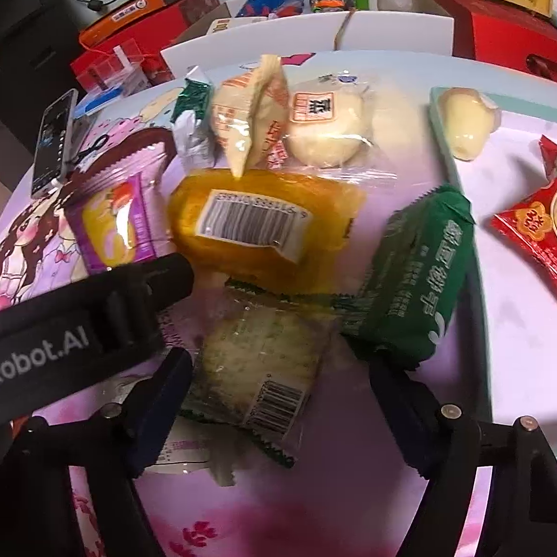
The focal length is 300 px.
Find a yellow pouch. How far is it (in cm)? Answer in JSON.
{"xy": [268, 229], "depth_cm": 12.5}
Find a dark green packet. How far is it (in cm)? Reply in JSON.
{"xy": [399, 313], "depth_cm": 9.5}
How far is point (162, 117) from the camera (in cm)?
27.1
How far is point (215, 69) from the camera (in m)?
0.303
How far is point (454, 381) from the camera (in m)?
0.109
